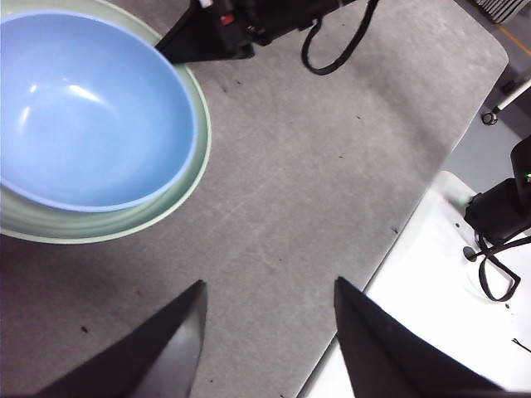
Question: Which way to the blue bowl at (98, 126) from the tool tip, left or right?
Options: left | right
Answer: left

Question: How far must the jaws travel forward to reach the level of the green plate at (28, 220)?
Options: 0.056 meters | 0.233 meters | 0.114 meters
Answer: 0.114 meters

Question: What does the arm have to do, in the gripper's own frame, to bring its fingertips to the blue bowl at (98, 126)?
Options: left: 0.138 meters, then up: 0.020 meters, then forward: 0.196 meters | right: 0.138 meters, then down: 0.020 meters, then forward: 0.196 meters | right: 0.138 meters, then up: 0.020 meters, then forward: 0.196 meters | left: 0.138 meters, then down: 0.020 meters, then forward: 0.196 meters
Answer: left: 0.138 meters, then up: 0.020 meters, then forward: 0.196 meters

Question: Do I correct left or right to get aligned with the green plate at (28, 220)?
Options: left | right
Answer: left

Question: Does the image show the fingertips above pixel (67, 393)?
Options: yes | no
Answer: yes

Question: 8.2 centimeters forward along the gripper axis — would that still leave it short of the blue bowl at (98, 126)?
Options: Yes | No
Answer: Yes

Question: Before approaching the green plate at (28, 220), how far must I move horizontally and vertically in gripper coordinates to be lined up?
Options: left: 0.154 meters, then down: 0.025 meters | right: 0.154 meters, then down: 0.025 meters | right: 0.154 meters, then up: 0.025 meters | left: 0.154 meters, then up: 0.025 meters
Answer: left: 0.154 meters, then down: 0.025 meters

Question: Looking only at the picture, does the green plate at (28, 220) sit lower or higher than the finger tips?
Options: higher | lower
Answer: higher

